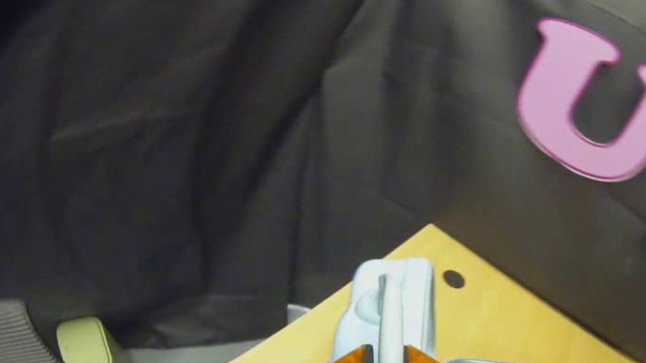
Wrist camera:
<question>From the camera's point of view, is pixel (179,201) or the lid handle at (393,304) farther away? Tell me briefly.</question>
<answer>The farther one is pixel (179,201).</answer>
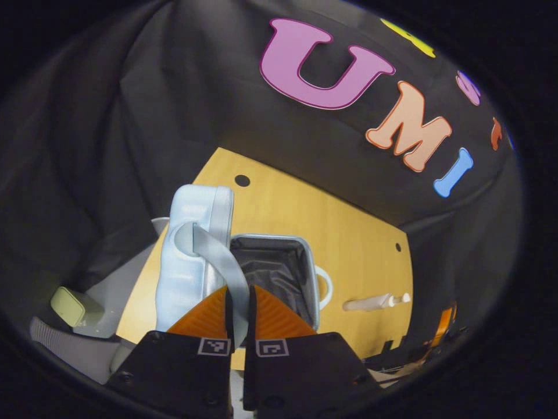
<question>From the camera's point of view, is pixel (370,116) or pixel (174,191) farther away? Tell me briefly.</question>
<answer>The farther one is pixel (174,191).</answer>
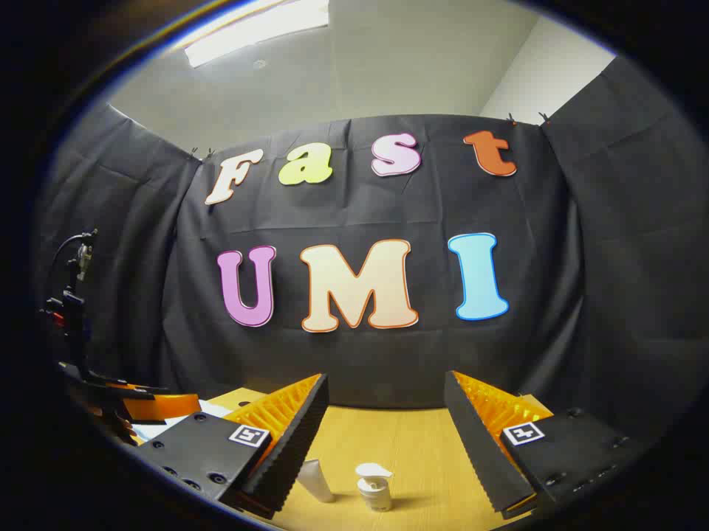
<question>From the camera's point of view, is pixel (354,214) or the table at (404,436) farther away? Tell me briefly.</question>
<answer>The farther one is pixel (354,214).</answer>
